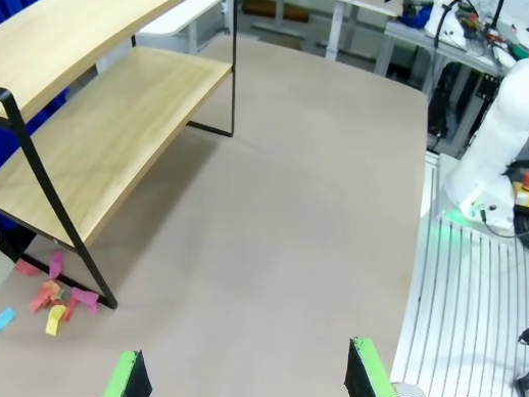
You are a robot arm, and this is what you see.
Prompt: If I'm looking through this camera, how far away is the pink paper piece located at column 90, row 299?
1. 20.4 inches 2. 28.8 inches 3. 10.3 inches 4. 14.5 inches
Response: 1

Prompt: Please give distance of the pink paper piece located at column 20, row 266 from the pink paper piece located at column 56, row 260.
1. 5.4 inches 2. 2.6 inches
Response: 2

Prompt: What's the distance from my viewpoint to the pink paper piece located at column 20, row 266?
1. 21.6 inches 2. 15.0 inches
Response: 1

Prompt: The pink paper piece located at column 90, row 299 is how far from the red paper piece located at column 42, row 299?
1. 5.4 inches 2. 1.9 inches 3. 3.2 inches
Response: 3

